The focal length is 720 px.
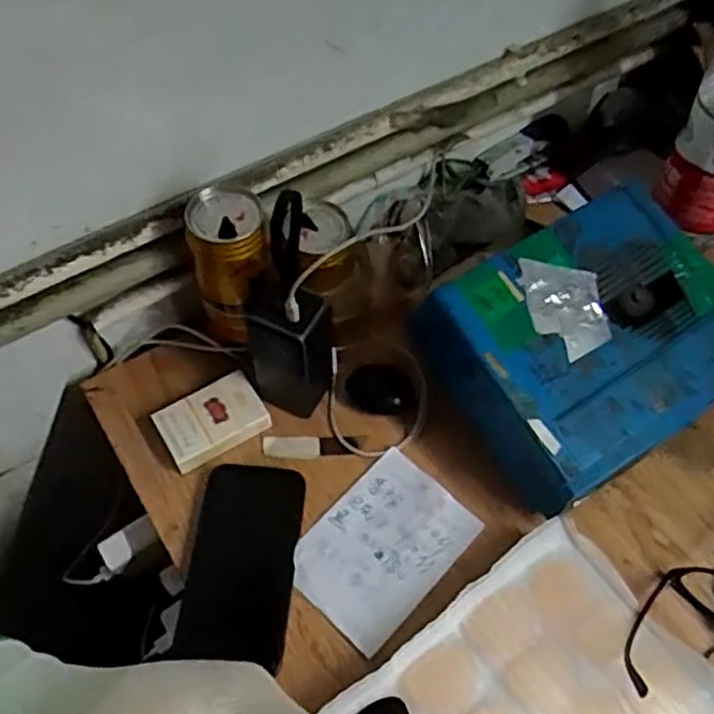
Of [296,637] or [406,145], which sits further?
[406,145]

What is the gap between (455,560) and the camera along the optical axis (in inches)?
22.90

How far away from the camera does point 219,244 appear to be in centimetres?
54.3

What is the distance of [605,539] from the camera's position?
59.6 centimetres

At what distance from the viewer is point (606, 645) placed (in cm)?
51.7

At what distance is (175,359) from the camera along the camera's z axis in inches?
26.36

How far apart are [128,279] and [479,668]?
0.411 metres

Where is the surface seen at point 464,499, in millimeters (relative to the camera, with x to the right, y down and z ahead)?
(92, 122, 612)

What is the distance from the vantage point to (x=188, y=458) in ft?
2.012

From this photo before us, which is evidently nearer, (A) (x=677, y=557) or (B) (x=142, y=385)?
(A) (x=677, y=557)

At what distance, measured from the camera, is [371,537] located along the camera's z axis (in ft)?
1.945

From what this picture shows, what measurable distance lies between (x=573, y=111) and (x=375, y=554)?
0.606m

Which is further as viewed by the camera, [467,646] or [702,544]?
[702,544]

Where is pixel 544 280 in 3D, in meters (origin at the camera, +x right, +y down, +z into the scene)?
(0.153, -0.062, 0.584)

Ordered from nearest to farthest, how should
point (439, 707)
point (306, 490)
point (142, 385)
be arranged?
1. point (439, 707)
2. point (306, 490)
3. point (142, 385)

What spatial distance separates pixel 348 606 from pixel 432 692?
3.66 inches

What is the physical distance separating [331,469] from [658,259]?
0.334 metres

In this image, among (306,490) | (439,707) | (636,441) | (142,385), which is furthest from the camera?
(142,385)

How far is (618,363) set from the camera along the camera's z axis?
0.563 m

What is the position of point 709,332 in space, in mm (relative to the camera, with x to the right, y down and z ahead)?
(287, -20, 583)

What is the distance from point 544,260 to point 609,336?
3.20 inches

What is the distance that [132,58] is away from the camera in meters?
0.482

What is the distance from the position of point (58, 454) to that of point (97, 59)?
0.484 meters
